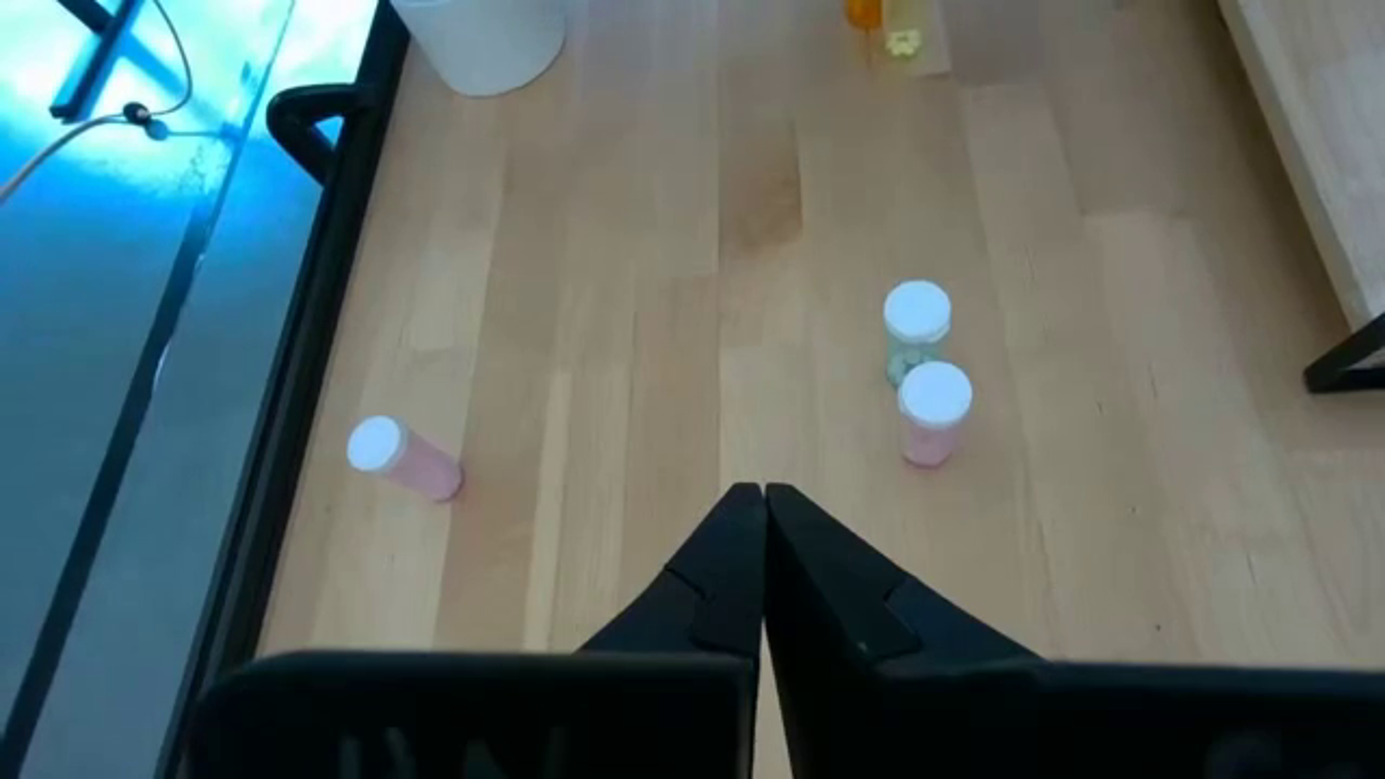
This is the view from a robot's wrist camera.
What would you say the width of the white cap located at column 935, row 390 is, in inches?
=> about 1.0 in
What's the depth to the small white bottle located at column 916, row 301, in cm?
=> about 28.6 cm
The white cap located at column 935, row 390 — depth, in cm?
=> about 27.0 cm
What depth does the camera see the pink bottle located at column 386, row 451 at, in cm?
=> about 31.3 cm
